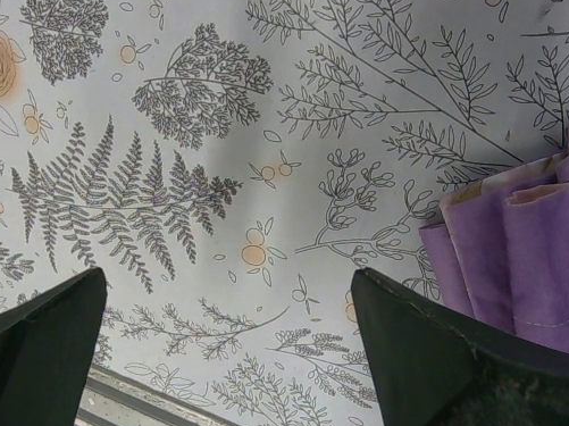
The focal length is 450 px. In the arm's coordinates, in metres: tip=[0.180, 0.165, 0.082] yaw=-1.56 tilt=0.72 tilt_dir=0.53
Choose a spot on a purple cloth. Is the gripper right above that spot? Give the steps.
Purple cloth: pixel (534, 247)
Spot straight below the gripper: (293, 219)
Error right in the picture ≈ 0.095 m
Error up in the picture ≈ 0.006 m, after correcting for the viewing angle (in raw pixels, the point is below the landing spot)
Picture right, in the arm's axes = (cos(yaw), sin(yaw)) = (cos(-1.56), sin(-1.56)) = (0.011, -1.000)
Picture up, in the arm's axes = (-sin(yaw), cos(yaw)) = (1.000, 0.011)
Move = error right × picture right + error up × picture up = 0.095 × (0.011, -1.000) + 0.006 × (1.000, 0.011) = (0.007, -0.095) m
Goal = tip + move = (0.180, 0.165) + (0.007, -0.095) = (0.187, 0.070) m
Distance to move = √(0.007² + (-0.095)²) = 0.095 m
Lined up (within 0.02 m)? 0.095 ≥ 0.02, so no
